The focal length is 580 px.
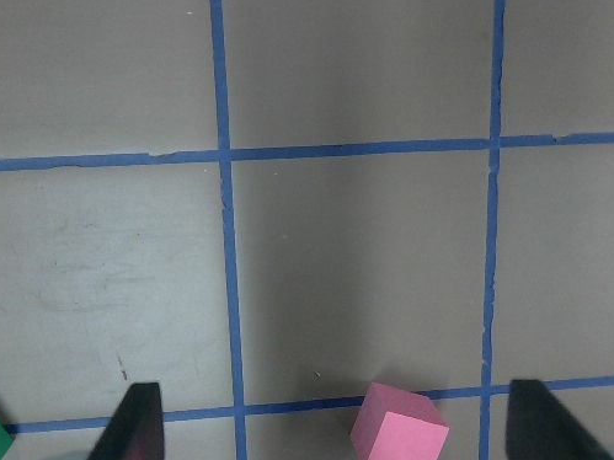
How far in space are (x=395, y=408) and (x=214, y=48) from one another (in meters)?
0.341

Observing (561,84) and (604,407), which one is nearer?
(561,84)

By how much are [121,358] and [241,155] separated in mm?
212

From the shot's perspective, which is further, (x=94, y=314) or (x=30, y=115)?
(x=94, y=314)

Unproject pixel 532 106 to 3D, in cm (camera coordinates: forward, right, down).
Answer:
(51.6, 19.8, -10.9)

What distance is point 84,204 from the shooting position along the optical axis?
0.486 m

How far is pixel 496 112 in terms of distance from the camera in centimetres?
51.3

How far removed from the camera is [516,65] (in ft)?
1.669

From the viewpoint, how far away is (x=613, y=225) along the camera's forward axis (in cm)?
54.3

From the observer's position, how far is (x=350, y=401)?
1.779 feet

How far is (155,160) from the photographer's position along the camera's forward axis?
0.487 meters

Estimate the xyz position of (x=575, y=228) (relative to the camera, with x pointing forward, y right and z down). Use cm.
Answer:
(53.9, 24.8, -0.1)

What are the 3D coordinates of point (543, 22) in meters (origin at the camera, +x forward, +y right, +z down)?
(0.506, 0.203, -0.178)

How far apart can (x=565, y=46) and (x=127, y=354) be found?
473 millimetres

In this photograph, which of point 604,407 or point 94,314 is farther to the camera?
point 604,407

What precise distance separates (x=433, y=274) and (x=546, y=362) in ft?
0.483

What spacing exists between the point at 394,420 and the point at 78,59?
0.397m

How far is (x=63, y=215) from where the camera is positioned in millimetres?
486

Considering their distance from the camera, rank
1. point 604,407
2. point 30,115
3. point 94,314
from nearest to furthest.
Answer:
point 30,115, point 94,314, point 604,407

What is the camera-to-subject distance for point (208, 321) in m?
0.515

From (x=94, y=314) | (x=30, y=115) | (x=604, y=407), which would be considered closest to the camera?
(x=30, y=115)

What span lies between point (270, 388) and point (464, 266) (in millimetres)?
213

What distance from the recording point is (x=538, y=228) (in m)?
0.535
